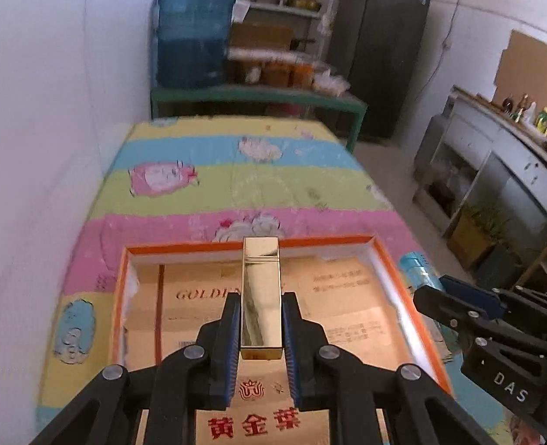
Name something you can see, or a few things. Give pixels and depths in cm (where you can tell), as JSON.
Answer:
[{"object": "shallow orange-rimmed box", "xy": [196, 248], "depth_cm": 27.7}, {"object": "dark cabinet", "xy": [383, 49], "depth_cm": 157.4}, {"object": "striped cartoon cloth", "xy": [248, 184], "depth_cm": 42.6}, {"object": "blue water jug", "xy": [192, 45]}, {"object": "white wall", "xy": [26, 123]}, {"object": "shiny gold lighter", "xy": [260, 297], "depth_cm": 11.7}]

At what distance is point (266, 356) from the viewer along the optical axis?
10.9 cm

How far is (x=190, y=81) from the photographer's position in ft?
2.612

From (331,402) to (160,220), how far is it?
325 millimetres

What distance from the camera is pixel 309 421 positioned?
182mm

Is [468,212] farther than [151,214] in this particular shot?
Yes

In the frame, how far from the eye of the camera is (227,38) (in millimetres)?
778

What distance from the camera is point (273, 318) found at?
0.368 ft

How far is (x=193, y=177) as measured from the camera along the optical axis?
422 millimetres

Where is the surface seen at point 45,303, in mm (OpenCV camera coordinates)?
(-242, 84, 198)

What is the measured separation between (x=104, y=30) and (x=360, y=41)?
5.883 ft

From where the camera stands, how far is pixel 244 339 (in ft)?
0.350

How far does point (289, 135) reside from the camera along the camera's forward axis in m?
0.606

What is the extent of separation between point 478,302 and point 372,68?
205.4 centimetres

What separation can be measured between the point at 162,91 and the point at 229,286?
0.786 metres

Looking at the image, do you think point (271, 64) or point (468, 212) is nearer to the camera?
point (271, 64)

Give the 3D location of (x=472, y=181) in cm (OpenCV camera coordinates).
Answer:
(108.6, -22.9, 115.3)

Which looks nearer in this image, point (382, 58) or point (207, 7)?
point (207, 7)
